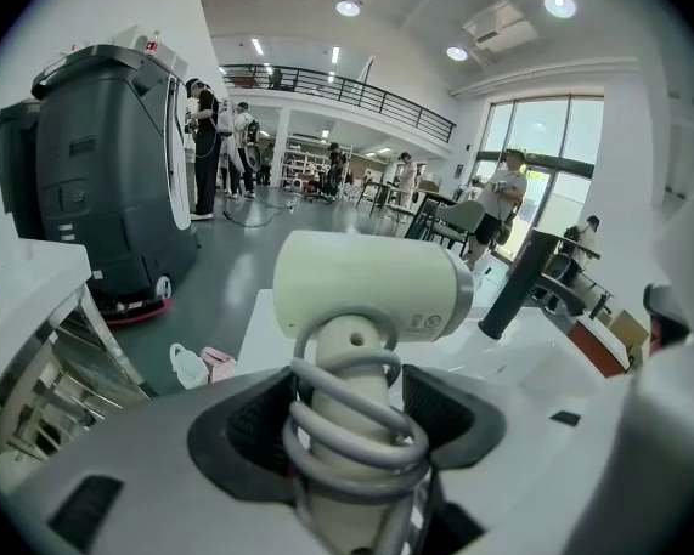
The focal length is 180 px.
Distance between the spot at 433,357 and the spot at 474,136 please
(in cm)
676cm.

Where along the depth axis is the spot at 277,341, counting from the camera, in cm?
16cm.

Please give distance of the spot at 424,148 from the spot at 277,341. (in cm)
678cm.

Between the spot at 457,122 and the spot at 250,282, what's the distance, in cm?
755cm.

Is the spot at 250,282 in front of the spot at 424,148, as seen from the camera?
Yes.

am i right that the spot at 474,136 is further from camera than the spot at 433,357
Yes.

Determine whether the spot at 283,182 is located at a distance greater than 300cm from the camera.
Yes.

